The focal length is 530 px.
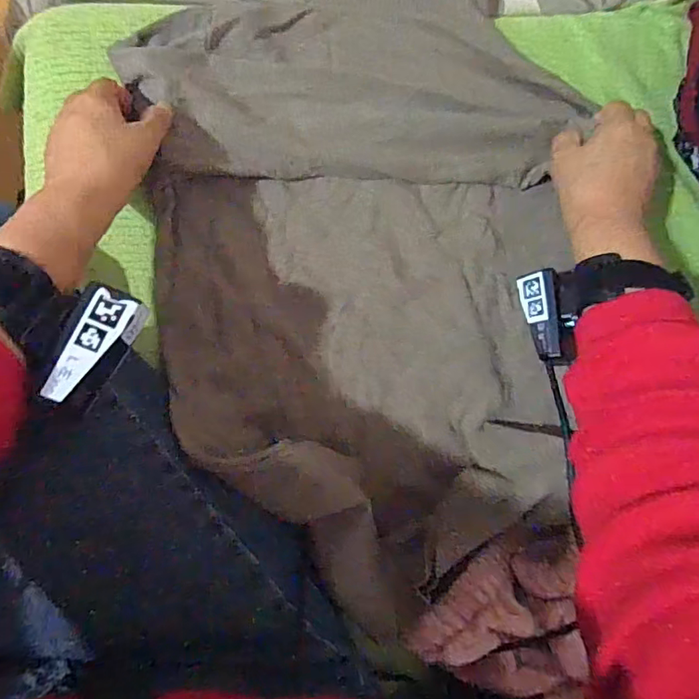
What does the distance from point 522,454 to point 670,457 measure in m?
0.159

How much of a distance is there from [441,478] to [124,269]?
0.306 metres

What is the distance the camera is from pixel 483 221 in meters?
0.465

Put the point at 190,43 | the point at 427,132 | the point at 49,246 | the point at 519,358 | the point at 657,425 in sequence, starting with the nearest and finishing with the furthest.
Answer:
1. the point at 49,246
2. the point at 657,425
3. the point at 190,43
4. the point at 427,132
5. the point at 519,358

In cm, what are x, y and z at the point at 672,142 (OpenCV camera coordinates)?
(29.3, -19.2, 49.8)

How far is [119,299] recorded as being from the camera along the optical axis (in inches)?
10.89

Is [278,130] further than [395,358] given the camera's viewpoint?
No

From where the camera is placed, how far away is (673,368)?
0.330 meters

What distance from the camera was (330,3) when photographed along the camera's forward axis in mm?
417

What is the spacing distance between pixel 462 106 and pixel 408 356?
0.215 m

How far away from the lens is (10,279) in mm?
256

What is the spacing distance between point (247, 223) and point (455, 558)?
307mm

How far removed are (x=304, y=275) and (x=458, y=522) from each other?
0.233m

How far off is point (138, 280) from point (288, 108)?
179 mm

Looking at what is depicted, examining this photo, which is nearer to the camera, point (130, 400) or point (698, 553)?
point (698, 553)

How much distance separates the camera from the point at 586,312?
37.9 cm

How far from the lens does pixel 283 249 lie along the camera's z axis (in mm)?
423

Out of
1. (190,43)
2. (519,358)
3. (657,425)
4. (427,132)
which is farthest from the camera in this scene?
(519,358)

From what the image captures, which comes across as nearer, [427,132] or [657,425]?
[657,425]

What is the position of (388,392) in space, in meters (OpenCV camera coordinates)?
(0.030, 0.033, 0.462)

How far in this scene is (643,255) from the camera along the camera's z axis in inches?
15.04

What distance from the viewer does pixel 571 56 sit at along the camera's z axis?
47.2cm

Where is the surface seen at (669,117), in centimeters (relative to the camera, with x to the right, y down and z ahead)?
(29.0, -21.5, 49.4)
